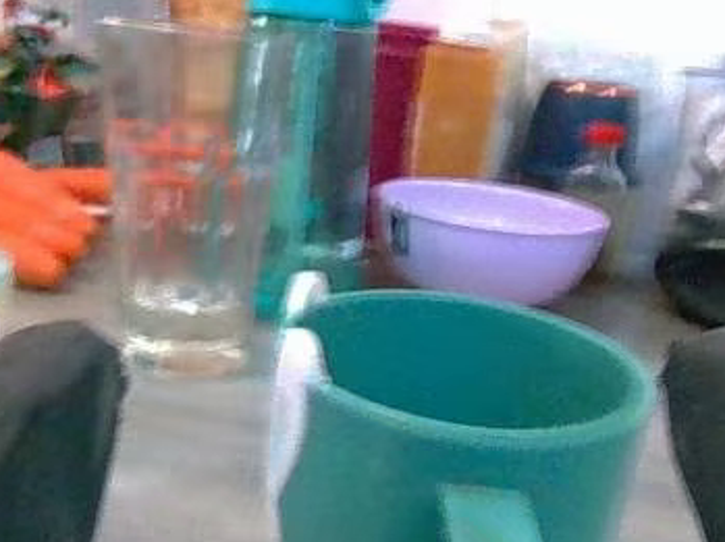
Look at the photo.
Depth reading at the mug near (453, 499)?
Approximately 13.9 centimetres.

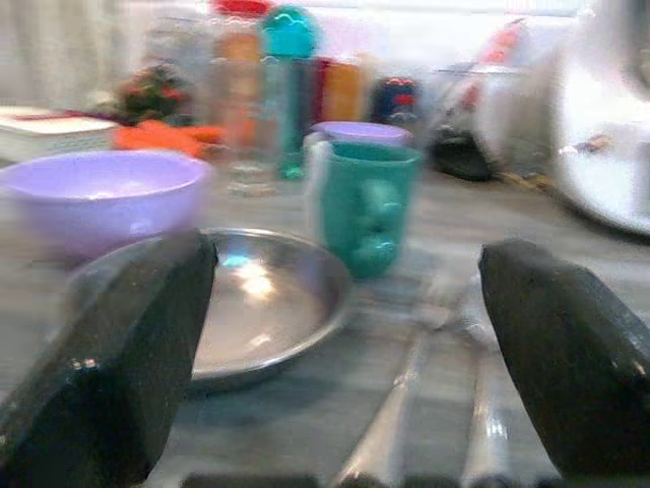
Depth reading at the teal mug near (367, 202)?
Approximately 26.4 centimetres.

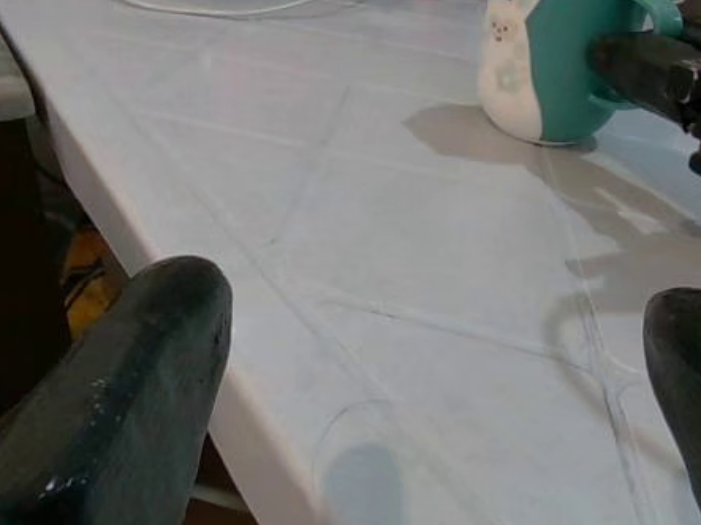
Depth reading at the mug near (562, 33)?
Approximately 29.7 centimetres.

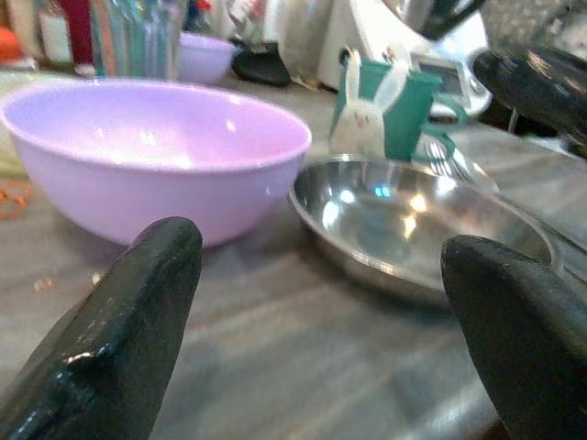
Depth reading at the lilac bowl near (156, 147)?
Approximately 23.5 centimetres.

